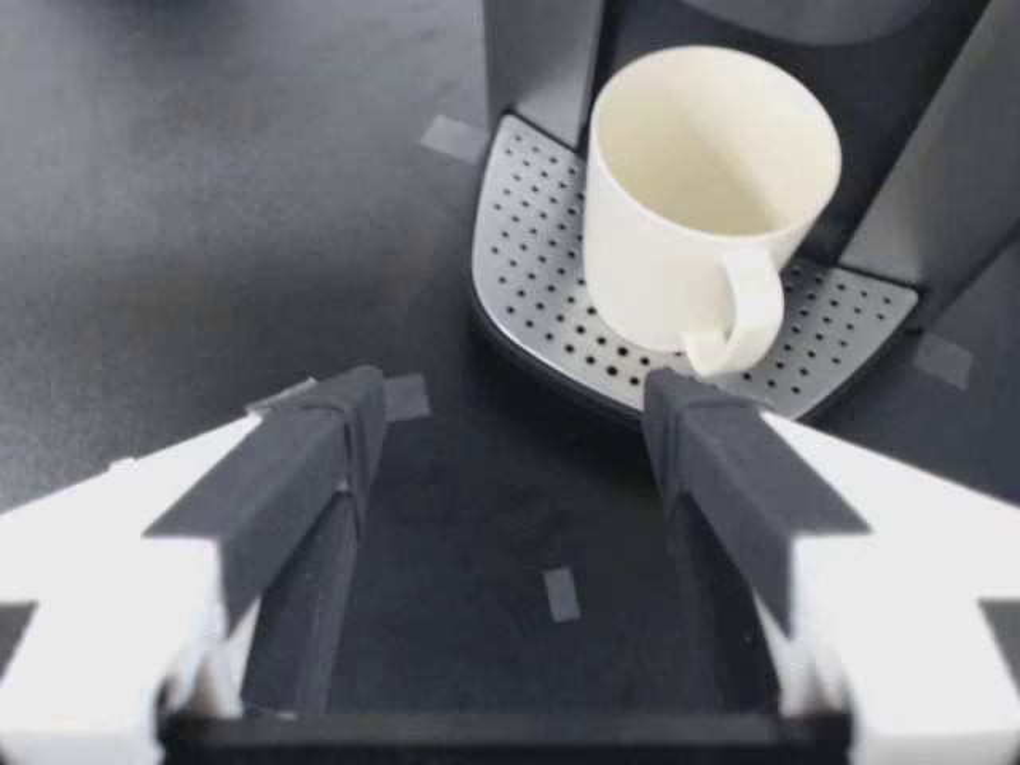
If you measured the cup with a tape, what would you get along its longest side in millimeters?
About 108 mm.
What gripper opening do I need for the cup in millimeters?
About 72 mm.
distance camera the cup
I need it in millimeters.
About 390 mm.
